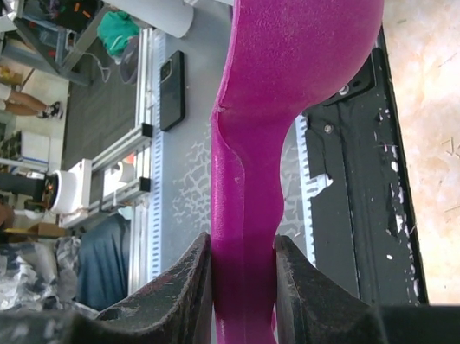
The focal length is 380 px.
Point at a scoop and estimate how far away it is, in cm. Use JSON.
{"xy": [306, 26], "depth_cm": 9.6}
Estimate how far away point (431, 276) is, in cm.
35.2
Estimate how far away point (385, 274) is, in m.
0.382
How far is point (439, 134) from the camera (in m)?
0.367
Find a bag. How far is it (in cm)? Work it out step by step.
Location: (117, 27)
Endpoints: (101, 21), (128, 42)
Size in the image = sqrt((128 - 101)^2 + (42 - 21)^2) = 34 px
Real size: about 21.4 cm
Depth = focal length * real size / size in the image = 380 * 21.4 / 34 = 239.2 cm
